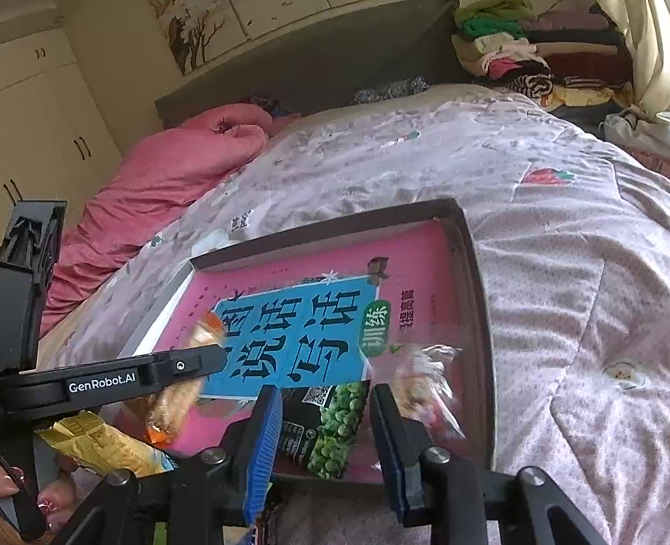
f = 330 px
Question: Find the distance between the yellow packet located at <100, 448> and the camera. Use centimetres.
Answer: 9.2 cm

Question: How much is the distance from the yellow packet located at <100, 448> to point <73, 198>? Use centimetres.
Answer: 270.0 cm

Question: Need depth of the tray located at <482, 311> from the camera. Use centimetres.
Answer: 15.6 cm

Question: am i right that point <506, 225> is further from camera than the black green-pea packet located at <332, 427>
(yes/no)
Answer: Yes

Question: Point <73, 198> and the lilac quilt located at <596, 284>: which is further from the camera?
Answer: Point <73, 198>

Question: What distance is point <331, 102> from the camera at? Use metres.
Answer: 1.784 m

